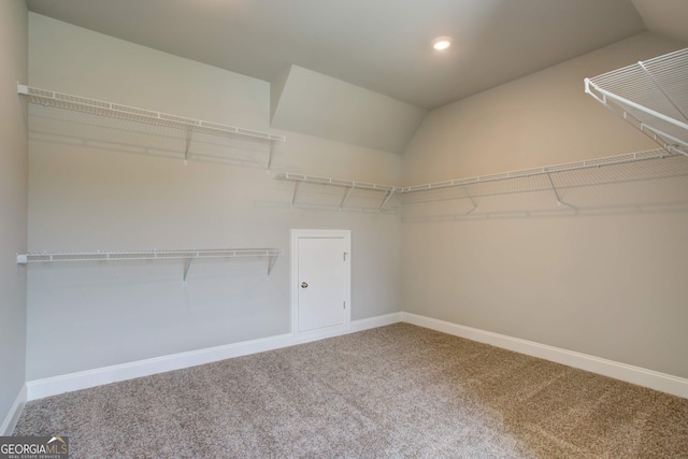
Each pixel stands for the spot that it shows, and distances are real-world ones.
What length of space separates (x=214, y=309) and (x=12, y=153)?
1.94 metres

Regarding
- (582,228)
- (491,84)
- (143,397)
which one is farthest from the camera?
(491,84)

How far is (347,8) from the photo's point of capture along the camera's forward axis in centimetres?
242

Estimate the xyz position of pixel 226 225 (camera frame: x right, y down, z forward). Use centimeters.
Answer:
(-122, -4, 334)

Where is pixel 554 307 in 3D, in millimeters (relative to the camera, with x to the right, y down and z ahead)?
(2127, 794, 3271)

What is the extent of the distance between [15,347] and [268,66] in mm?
3050

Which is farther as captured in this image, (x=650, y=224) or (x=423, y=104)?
(x=423, y=104)

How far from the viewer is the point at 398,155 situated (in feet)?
16.1

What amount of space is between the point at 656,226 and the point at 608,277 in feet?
1.83

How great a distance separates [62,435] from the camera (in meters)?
2.01

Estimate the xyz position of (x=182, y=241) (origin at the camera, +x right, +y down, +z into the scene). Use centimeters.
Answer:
(-155, 11, 310)

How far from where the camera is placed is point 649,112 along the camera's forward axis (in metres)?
1.58

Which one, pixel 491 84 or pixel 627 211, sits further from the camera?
pixel 491 84

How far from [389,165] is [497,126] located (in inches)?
60.3

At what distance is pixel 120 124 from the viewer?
9.26 feet

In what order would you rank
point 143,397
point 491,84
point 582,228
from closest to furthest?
point 143,397 < point 582,228 < point 491,84

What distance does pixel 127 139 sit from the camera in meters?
2.86

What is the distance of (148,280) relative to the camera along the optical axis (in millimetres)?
2936

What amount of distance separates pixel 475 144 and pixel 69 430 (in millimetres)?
4517

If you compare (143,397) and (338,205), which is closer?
(143,397)

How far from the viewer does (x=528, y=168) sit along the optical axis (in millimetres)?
3482

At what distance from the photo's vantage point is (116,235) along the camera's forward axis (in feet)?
9.16

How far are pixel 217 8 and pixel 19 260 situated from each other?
7.49 ft
